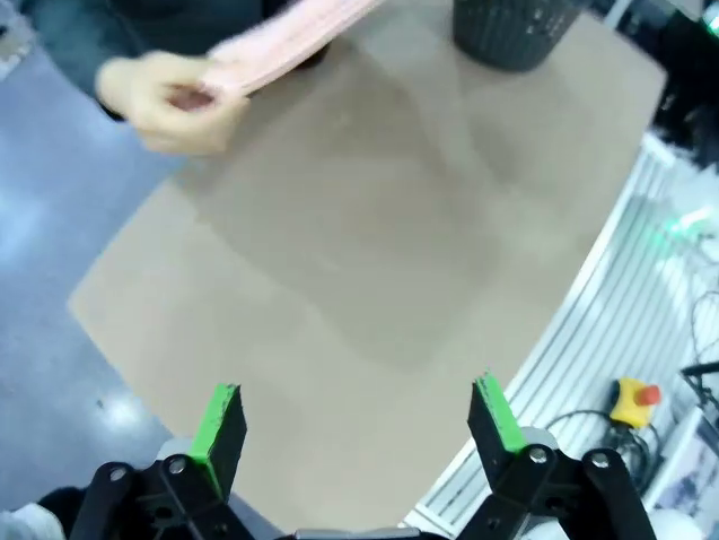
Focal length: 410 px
larger camera distance point <627, 354> or point <335, 334>: Point <627, 354>.
larger camera distance point <681, 199> or point <341, 338>: Point <681, 199>.
depth of the red stop button @ <640, 397>: 580 mm.
depth to point <552, 377>: 671 mm.
